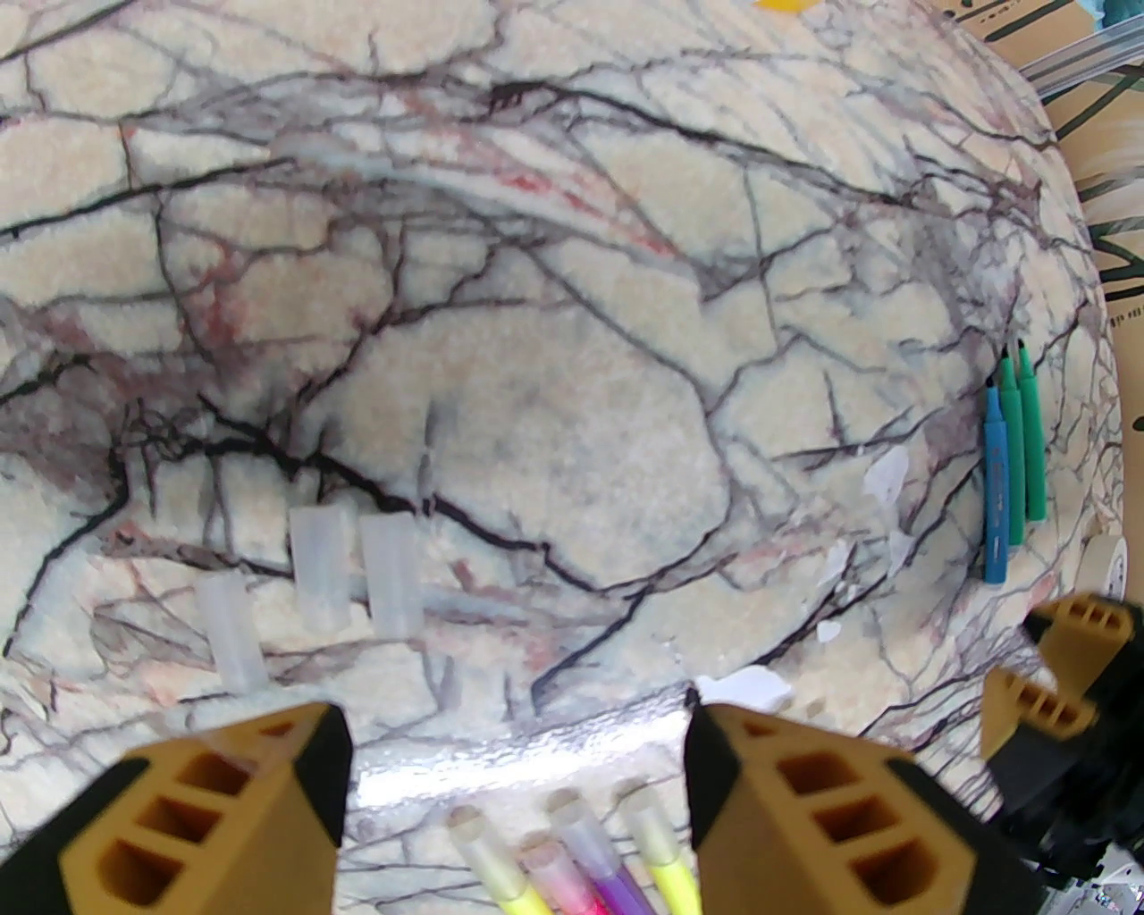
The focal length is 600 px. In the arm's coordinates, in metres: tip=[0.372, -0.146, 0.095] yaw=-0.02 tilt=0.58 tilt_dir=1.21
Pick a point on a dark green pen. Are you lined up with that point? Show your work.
Dark green pen: pixel (1011, 398)
Spot straight below the gripper: (428, 611)
Offset right in the picture ≈ 0.325 m
Offset up in the picture ≈ 0.081 m
Picture right, in the arm's axes = (cos(yaw), sin(yaw)) = (cos(-0.02), sin(-0.02)) = (1.000, -0.020)
Picture up, in the arm's axes = (-sin(yaw), cos(yaw)) = (0.020, 1.000)
Move = offset right * picture right + offset up * picture up = 0.325 * (1.000, -0.020) + 0.081 * (0.020, 1.000) = (0.327, 0.074) m
New position = tip + move = (0.372, -0.146) + (0.327, 0.074) = (0.699, -0.072) m
Distance to move = sqrt(0.327^2 + 0.074^2) = 0.335 m
Lined up (within 0.02 m)? 0.335 >= 0.02, so no
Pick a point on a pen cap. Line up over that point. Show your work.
Pen cap: pixel (577, 827)
Spot straight below the gripper: (428, 611)
Offset right in the picture ≈ 0.050 m
Offset up in the picture ≈ -0.087 m
Picture right, in the arm's axes = (cos(yaw), sin(yaw)) = (cos(-0.02), sin(-0.02)) = (1.000, -0.020)
Picture up, in the arm's axes = (-sin(yaw), cos(yaw)) = (0.020, 1.000)
Move = offset right * picture right + offset up * picture up = 0.050 * (1.000, -0.020) + (-0.087) * (0.020, 1.000) = (0.048, -0.088) m
New position = tip + move = (0.372, -0.146) + (0.048, -0.088) = (0.420, -0.234) m
Distance to move = sqrt(0.048^2 + (-0.088)^2) = 0.100 m
Lined up already (within 0.02 m)? 0.100 >= 0.02, so no
